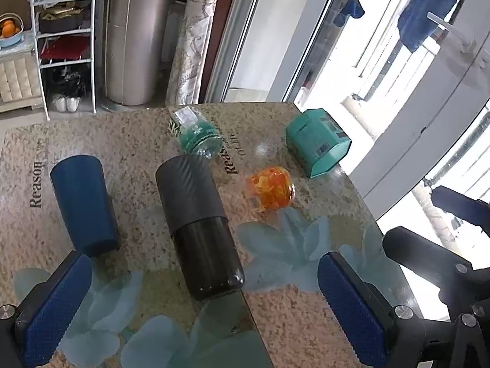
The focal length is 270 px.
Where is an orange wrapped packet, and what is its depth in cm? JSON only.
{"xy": [270, 190], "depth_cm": 37.3}
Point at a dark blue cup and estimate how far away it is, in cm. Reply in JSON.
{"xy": [84, 205], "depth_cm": 28.8}
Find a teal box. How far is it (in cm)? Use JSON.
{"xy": [318, 141], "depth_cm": 43.2}
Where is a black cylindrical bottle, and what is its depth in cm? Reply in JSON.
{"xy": [199, 227], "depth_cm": 29.7}
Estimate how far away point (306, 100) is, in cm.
170.6
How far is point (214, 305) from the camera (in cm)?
31.0
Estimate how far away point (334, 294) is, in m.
0.09
